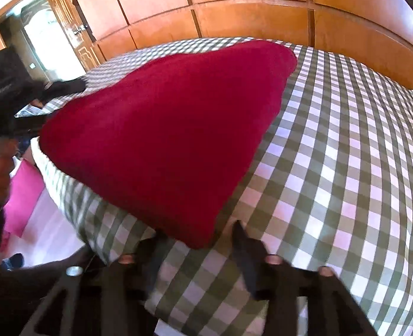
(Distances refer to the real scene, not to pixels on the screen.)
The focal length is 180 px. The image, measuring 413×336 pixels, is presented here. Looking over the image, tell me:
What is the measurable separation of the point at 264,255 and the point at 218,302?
0.049 metres

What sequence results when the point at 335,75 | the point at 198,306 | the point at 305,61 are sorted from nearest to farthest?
the point at 198,306, the point at 335,75, the point at 305,61

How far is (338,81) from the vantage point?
20.3cm

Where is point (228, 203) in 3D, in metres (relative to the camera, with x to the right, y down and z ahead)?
(0.015, 0.025, 0.127)

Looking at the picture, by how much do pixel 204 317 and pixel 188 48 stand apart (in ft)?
1.757

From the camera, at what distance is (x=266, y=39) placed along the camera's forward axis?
0.413 m

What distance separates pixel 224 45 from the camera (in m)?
0.372

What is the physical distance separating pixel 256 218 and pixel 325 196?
0.053m

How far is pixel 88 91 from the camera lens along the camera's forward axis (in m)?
0.430

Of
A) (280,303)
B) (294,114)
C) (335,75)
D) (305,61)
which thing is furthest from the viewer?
(305,61)

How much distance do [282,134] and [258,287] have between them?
0.131 meters

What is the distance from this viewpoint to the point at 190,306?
0.093m

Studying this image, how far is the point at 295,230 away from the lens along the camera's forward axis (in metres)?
0.102

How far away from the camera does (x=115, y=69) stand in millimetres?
491

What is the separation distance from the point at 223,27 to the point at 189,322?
65.4 centimetres

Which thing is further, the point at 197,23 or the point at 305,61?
the point at 197,23

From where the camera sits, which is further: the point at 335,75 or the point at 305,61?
the point at 305,61

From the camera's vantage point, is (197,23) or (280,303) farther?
(197,23)

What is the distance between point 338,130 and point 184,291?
0.190m

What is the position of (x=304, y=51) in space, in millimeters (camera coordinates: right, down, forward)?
(209, -250, 289)

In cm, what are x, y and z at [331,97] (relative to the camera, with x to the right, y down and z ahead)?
(15.5, -8.9, 17.6)

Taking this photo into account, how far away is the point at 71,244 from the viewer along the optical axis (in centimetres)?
82.4

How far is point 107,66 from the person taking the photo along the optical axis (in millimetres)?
560
